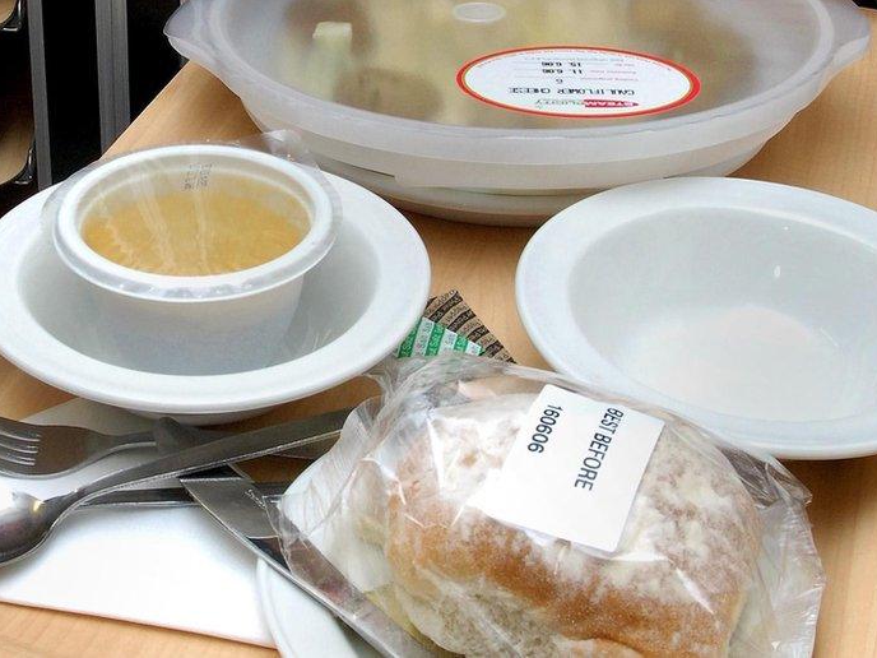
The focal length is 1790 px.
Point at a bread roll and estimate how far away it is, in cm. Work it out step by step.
Location: (558, 577)
Opposite edges: (363, 523), (750, 573)
Size in the image = √((750 - 363)² + (573 - 523)²) = 390 px
True size ≈ 10.7 cm
Distance = focal length × true size / size in the image = 1790 × 10.7 / 390 = 49.1 cm
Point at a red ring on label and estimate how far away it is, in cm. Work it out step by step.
Location: (588, 115)
Opposite edges: (455, 79), (700, 87)
Size in the image = √((700 - 455)² + (87 - 79)²) = 245 px
True size ≈ 10.1 cm
Distance = focal length × true size / size in the image = 1790 × 10.1 / 245 = 73.8 cm
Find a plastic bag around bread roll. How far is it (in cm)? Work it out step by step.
Location: (558, 519)
Opposite edges: (306, 473), (822, 577)
Size in the image = √((822 - 306)² + (577 - 473)²) = 526 px
True size ≈ 14.8 cm
Distance = focal length × true size / size in the image = 1790 × 14.8 / 526 = 50.4 cm
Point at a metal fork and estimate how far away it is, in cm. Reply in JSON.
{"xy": [45, 440], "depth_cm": 57.2}
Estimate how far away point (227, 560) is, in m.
0.542
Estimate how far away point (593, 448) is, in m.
0.508
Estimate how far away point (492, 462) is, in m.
0.506
